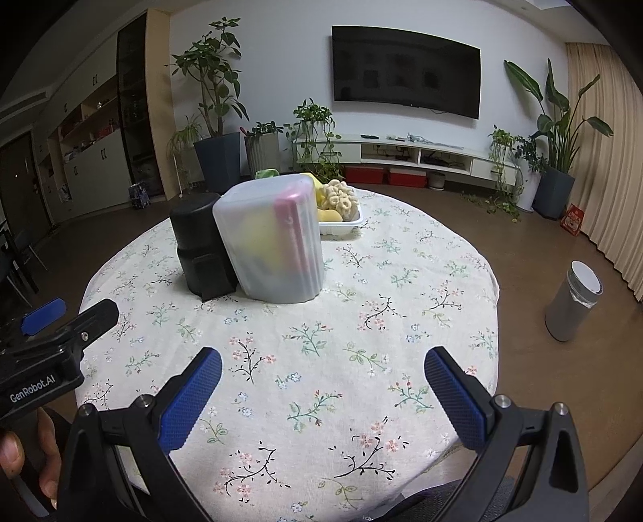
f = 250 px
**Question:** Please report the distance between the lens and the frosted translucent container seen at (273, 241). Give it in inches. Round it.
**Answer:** Roughly 9 in from the viewpoint.

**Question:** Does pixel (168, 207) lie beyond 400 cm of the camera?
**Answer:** No

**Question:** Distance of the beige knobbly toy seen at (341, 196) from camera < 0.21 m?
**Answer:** No

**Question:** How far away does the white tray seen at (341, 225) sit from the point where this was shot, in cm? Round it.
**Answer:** It's about 37 cm away.

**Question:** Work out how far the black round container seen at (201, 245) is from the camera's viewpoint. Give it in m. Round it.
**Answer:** Maybe 0.26 m.

